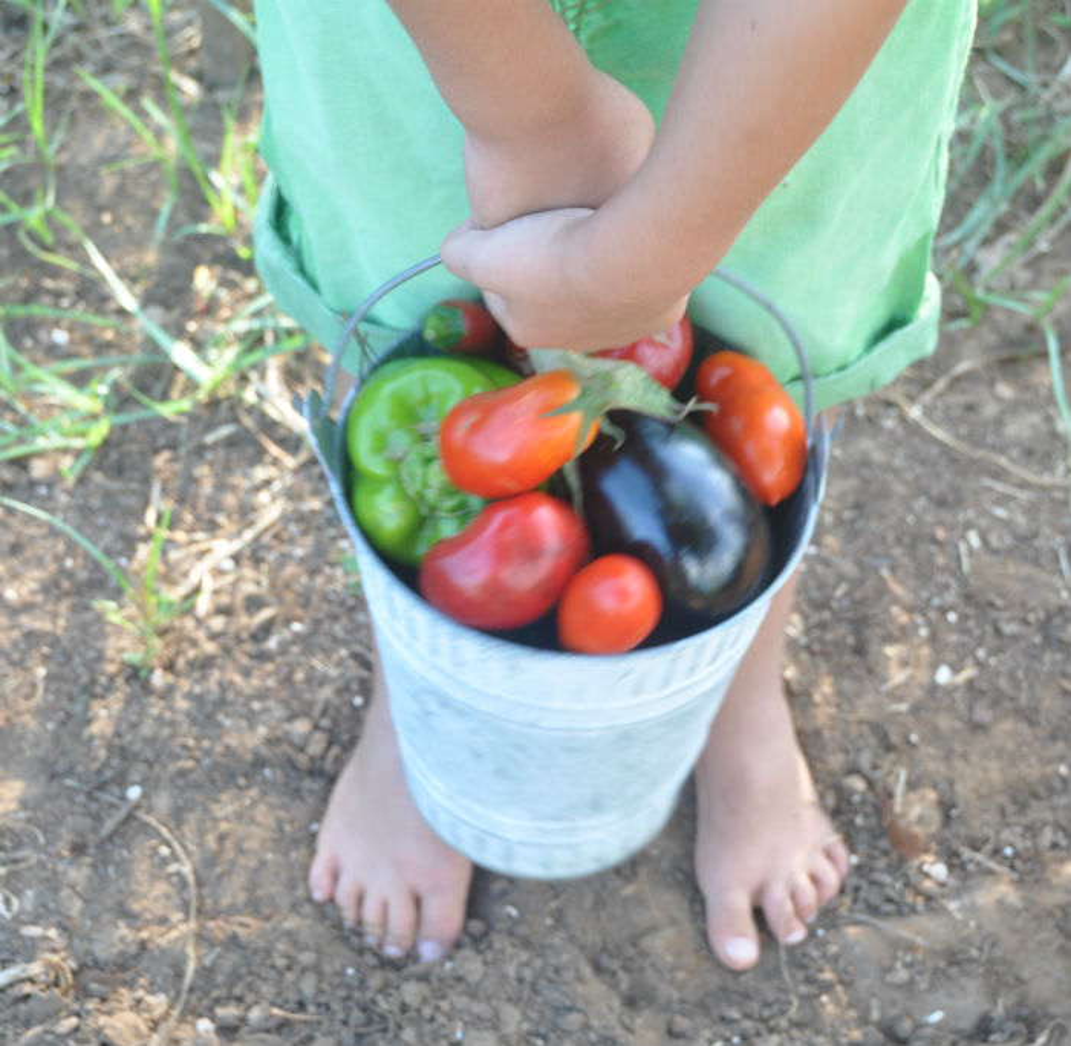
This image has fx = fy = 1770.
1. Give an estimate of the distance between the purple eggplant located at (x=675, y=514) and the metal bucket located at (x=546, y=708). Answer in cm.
They're about 9.4 cm apart.
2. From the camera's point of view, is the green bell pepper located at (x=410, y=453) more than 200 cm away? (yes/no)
no
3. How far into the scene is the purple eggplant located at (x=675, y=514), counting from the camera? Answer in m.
I'd estimate 0.708 m.
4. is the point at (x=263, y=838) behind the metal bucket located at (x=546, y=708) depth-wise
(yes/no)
yes
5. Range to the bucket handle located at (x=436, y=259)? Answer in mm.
That's 697 mm.
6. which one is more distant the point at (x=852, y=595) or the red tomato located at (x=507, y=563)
The farther one is the point at (x=852, y=595).
